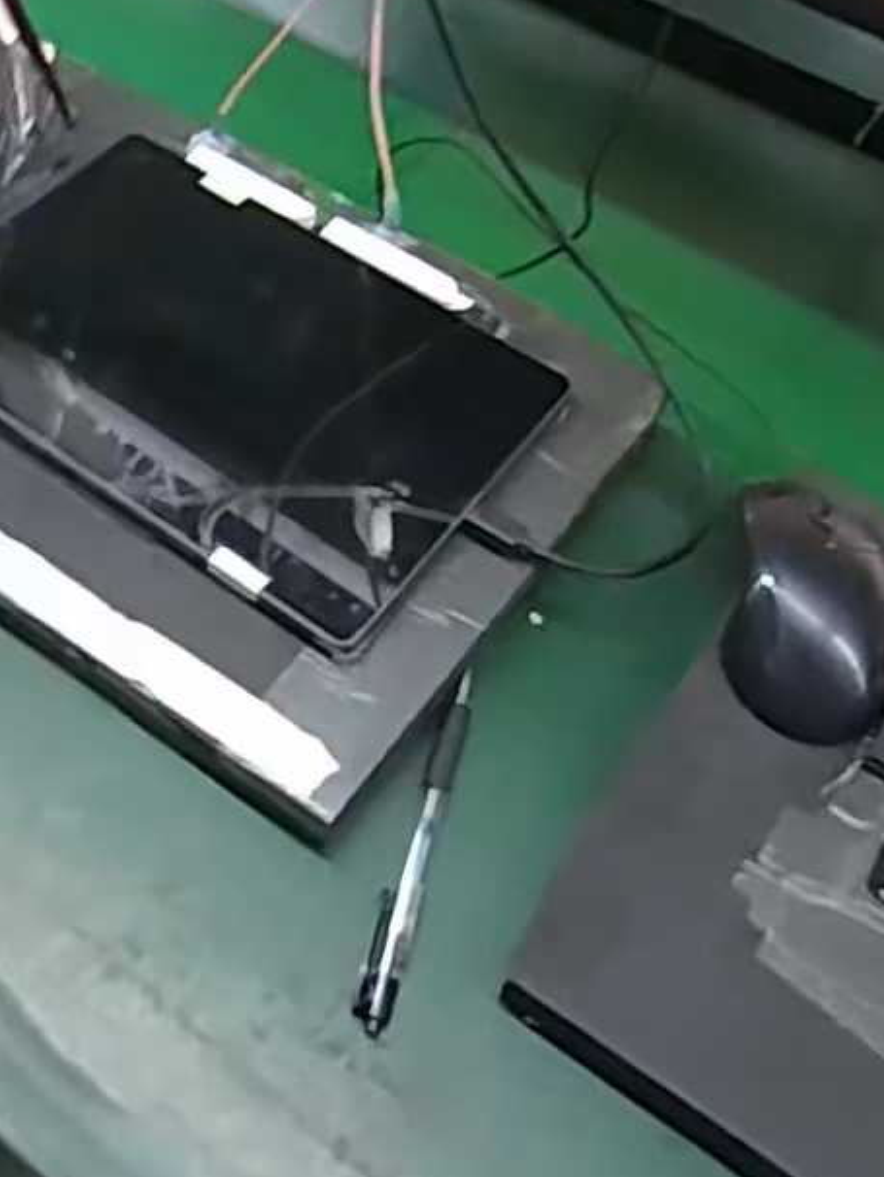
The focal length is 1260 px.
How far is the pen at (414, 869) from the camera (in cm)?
45.6
